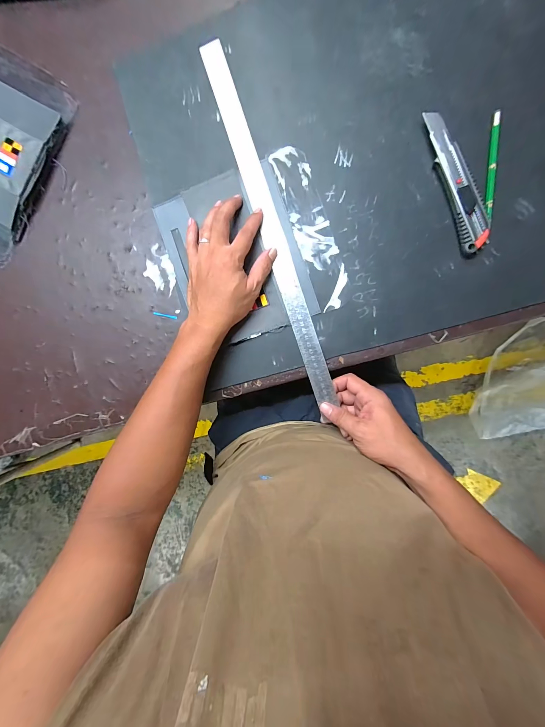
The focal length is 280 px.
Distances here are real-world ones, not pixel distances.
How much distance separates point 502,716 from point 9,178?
72.0cm

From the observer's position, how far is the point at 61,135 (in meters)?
0.40

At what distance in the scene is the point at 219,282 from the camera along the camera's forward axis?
342 millimetres

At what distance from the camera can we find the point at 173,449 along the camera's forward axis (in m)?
0.34

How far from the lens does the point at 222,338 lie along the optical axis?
36.1cm

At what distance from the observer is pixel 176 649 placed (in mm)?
185

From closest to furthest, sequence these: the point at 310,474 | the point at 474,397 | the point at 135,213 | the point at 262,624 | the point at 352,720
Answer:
1. the point at 352,720
2. the point at 262,624
3. the point at 310,474
4. the point at 135,213
5. the point at 474,397

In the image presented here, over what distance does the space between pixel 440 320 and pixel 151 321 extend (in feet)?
1.31

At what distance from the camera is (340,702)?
15.5 centimetres

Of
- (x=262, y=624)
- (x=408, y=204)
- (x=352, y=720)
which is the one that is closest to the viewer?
(x=352, y=720)

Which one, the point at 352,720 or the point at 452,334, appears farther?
the point at 452,334

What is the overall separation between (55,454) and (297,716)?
1.37 meters

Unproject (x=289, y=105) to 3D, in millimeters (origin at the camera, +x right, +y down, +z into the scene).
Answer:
(22, -340, 370)

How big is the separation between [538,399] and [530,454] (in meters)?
0.26

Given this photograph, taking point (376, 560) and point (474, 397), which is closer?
point (376, 560)

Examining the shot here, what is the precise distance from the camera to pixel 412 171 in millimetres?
357

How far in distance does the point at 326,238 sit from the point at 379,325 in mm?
138

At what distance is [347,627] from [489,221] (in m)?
0.44

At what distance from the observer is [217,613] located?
18.8 cm

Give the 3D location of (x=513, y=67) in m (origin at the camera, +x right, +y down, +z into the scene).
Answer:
(0.300, -0.368, 0.348)

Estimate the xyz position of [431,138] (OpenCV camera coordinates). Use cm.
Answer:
(19.6, -27.8, 34.5)

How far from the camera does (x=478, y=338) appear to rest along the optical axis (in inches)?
42.07

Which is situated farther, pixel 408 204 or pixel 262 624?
pixel 408 204
